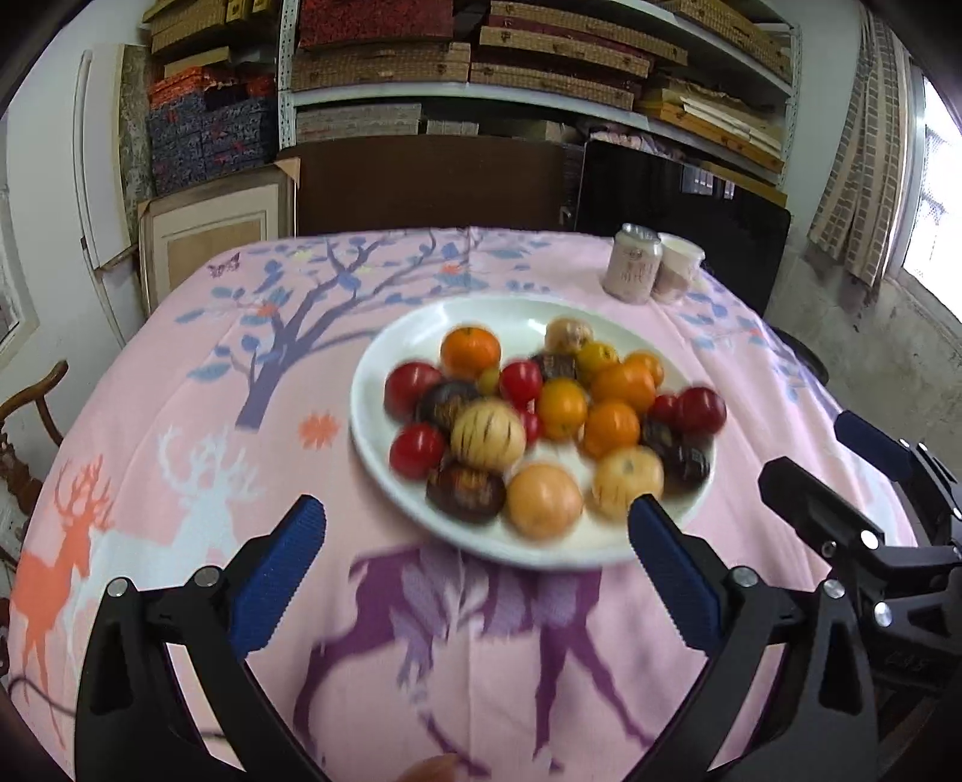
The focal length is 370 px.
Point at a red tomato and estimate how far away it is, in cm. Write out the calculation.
Location: (419, 446)
Endpoints: (401, 475), (433, 427)
Size in the image = sqrt((433 - 401)^2 + (475 - 427)^2) = 58 px
Actual size ≈ 3.2 cm
Depth = focal length * actual size / size in the image = 370 * 3.2 / 58 = 20.4 cm
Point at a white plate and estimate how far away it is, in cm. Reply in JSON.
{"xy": [516, 319], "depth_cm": 33.5}
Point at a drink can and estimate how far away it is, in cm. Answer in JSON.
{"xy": [636, 254], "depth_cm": 39.6}
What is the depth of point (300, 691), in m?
0.121
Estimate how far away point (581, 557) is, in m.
0.155
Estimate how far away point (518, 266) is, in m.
0.471
